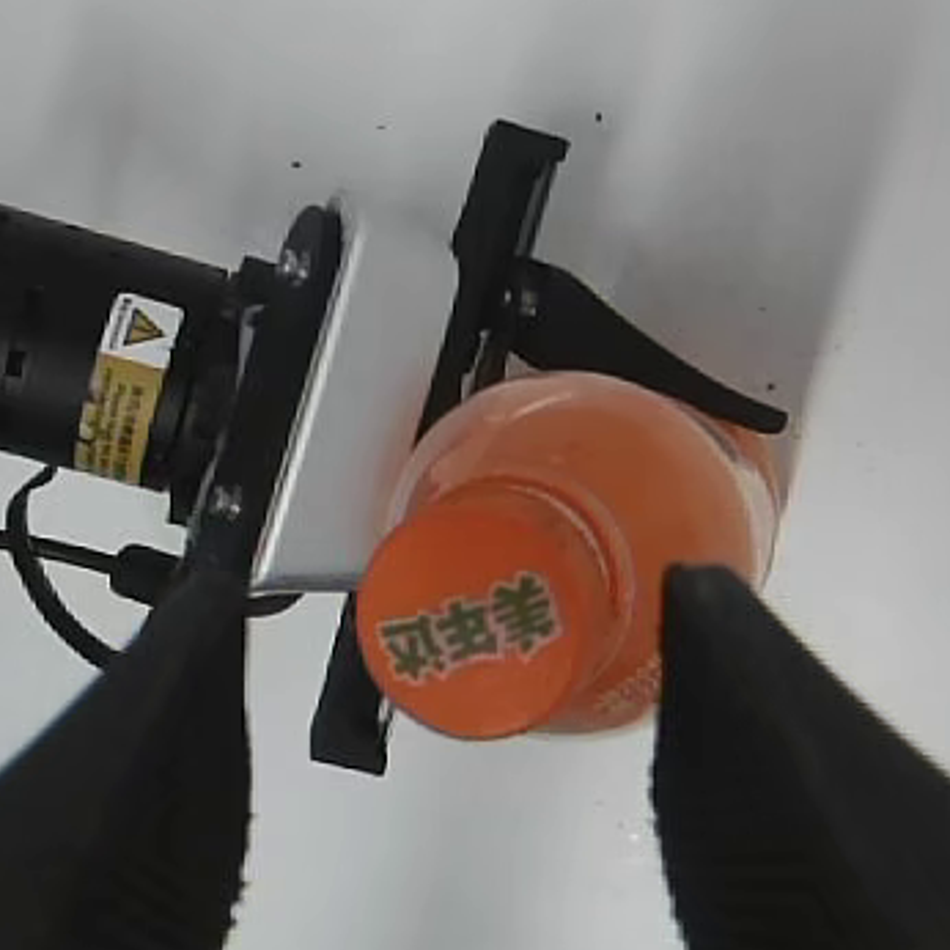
Question: Hey, is the hand aimed at the cap @ column 501, row 613 to within about 30 millimetres? True or false?
Answer: true

Question: How far forward until the jaws are level with the cap @ column 501, row 613? No need to be exact.
Answer: 28 millimetres

